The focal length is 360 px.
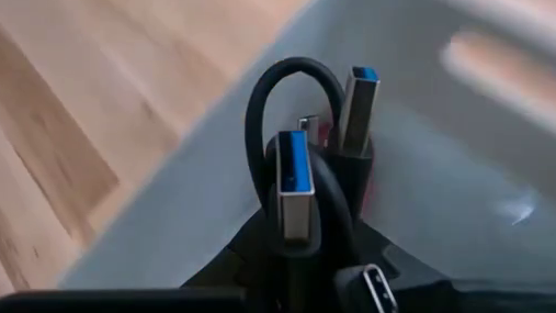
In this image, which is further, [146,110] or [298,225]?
[146,110]

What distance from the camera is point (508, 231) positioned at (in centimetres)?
16.0

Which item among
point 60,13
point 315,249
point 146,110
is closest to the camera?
point 315,249

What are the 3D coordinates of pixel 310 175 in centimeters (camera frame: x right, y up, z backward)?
(0.7, -0.4, -8.1)

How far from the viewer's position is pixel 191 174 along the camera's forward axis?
200 mm

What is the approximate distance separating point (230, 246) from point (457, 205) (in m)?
0.132

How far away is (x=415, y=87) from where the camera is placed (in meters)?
0.186

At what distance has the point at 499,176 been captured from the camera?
0.167 metres

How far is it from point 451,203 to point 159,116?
167mm

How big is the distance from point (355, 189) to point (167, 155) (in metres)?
0.139

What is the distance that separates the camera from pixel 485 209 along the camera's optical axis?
165 millimetres

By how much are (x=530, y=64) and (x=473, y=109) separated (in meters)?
0.036

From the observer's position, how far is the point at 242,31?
21.9cm

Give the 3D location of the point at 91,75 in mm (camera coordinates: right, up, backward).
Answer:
(-128, 55, -236)

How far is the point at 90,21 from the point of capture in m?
0.250

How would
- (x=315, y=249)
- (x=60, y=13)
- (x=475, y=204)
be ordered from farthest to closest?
(x=60, y=13) → (x=475, y=204) → (x=315, y=249)

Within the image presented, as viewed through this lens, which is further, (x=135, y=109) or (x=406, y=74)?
(x=135, y=109)

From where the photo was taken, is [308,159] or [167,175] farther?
[167,175]

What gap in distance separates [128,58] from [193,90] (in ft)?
0.189

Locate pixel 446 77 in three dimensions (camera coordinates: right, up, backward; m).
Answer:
(0.086, 0.040, -0.184)

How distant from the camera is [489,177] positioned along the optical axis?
16.8 cm

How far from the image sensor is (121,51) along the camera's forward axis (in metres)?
0.236

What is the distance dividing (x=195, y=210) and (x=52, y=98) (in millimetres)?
139
